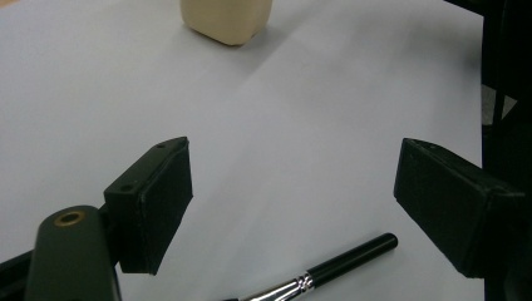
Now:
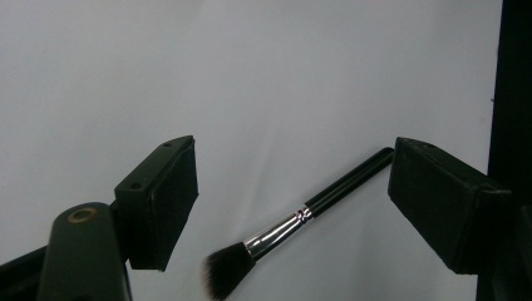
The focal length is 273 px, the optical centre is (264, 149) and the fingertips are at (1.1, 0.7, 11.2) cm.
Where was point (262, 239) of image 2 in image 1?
[259, 298]
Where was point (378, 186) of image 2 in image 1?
[383, 268]
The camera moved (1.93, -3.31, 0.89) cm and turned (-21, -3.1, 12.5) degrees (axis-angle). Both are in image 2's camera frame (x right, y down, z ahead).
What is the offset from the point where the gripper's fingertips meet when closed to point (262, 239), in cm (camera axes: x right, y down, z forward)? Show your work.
Match in image 1: (259, 298)
Lens distortion: small
Without the rotation = (259, 298) rotated by (21, 3.1, -12.5) degrees = (292, 183)
Shift in y = 183 - 239 = -56 px
Pixels from centre = 183 - 149 = 34 px
Depth = (focal length * move down - pixels from centre * move ahead) / shift = (273 * (-3.31) - 34 * 0.89) / (-56) = (-903.63 - 30.26) / (-56) = -933.89 / (-56) = 16.7 cm
Right of the camera = (x - centre x) * depth / focal length = (262 - 264) * 16.7 / 273 = -0.1 cm
Down from the camera = (y - centre y) * depth / focal length = (239 - 149) * 16.7 / 273 = 5.5 cm
From the fingertips = (right, down, depth) - fingertips = (-0.1, 5.5, 16.7) - (1.1, 0.7, 11.2) = (-1.2, 4.8, 5.5) cm
Between the fingers? no
